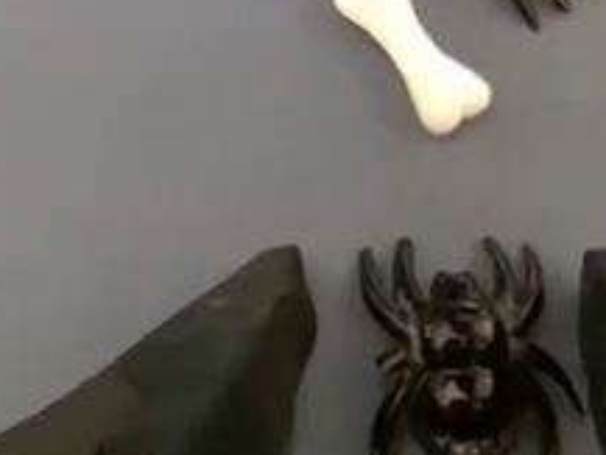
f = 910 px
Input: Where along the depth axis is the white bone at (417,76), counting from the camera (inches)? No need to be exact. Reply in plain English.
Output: The z-distance from the camera to the white bone at (417,76) is 4in.
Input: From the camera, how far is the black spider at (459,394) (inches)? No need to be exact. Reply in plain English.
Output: Seen from the camera, the black spider at (459,394) lies at a depth of 4in.
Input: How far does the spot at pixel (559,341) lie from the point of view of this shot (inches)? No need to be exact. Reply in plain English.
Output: From where the picture was taken, the spot at pixel (559,341) is about 4in away.
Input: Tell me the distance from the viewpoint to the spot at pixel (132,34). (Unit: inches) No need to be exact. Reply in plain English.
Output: The camera depth at the spot at pixel (132,34) is 5in.
